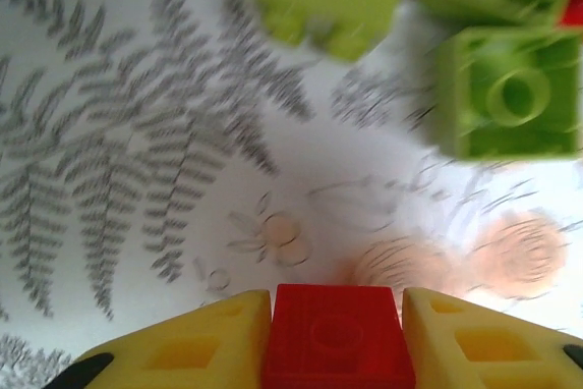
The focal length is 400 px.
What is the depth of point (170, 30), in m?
0.112
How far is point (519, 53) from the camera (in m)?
0.099
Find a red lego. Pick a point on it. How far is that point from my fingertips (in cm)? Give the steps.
Where the fingertips would meet: at (336, 306), depth ≈ 9.4 cm
Red lego: at (338, 338), depth ≈ 8.5 cm
Ahead = object depth - fingertip depth = 8.5 - 9.4 = -0.9 cm
Right of the fingertips ≈ 0.0 cm
Down from the fingertips ≈ 0.4 cm
Total distance = sqrt(ahead^2 + right^2 + down^2) = sqrt((-0.9)^2 + 0.0^2 + 0.4^2) = 1.0 cm
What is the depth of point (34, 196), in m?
0.115
